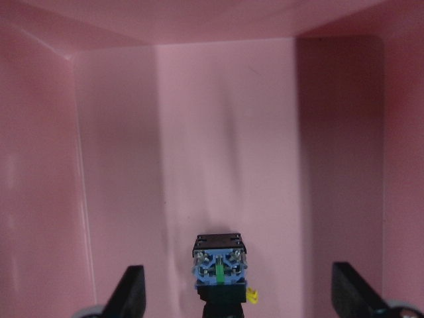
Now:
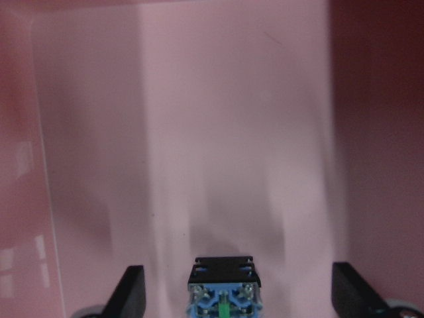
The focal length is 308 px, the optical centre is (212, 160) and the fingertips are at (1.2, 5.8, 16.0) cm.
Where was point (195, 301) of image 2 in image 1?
[198, 263]
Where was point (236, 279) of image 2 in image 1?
[228, 246]
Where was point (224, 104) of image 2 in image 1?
[218, 119]
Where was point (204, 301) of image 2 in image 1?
[205, 263]
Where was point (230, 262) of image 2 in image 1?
[223, 236]
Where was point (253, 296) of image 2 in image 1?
[240, 259]
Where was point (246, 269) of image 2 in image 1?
[236, 241]
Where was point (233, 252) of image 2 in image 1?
[226, 230]
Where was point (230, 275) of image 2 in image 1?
[223, 244]
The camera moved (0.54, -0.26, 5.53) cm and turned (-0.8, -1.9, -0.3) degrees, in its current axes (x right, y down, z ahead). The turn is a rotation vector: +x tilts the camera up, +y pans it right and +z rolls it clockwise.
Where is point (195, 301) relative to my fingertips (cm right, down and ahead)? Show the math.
In image 1: (198, 263)
Lens distortion: small
Without the rotation = (198, 263) rotated by (0.8, 1.9, 0.3) degrees = (208, 258)
Disparity in y = 258 − 301 = -43 px
Pixels from centre = 258 − 160 = 98 px
Depth = (focal length × move down − pixels from centre × move ahead) ÷ disparity = (308 × (-0.26) − 98 × 5.53) ÷ (-43) = (-80.08 − 541.94) ÷ (-43) = -622.02 ÷ (-43) = 14.5 cm
Right of the camera = (x − centre x) × depth ÷ focal length = (195 − 212) × 14.5 ÷ 308 = -0.8 cm
Down from the camera = (y − centre y) × depth ÷ focal length = (301 − 160) × 14.5 ÷ 308 = 6.6 cm
Offset = (right, down, depth) − fingertips = (-0.8, 6.6, 14.5) − (1.2, 5.8, 16.0) = (-2.0, 0.8, -1.5) cm
Would closing now pinch that exact spot? maybe
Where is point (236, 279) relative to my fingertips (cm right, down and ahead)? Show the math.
In image 1: (228, 246)
Lens distortion: small
Without the rotation = (228, 246) rotated by (0.8, 1.9, 0.3) degrees = (238, 242)
Disparity in y = 242 − 279 = -37 px
Pixels from centre = 242 − 160 = 82 px
Depth = (focal length × move down − pixels from centre × move ahead) ÷ disparity = (308 × (-0.26) − 82 × 5.53) ÷ (-37) = (-80.08 − 453.46) ÷ (-37) = -533.54 ÷ (-37) = 14.4 cm
Right of the camera = (x − centre x) × depth ÷ focal length = (236 − 212) × 14.4 ÷ 308 = 1.1 cm
Down from the camera = (y − centre y) × depth ÷ focal length = (279 − 160) × 14.4 ÷ 308 = 5.6 cm
Offset = (right, down, depth) − fingertips = (1.1, 5.6, 14.4) − (1.2, 5.8, 16.0) = (-0.1, -0.2, -1.6) cm
Would closing now pinch that exact spot? yes
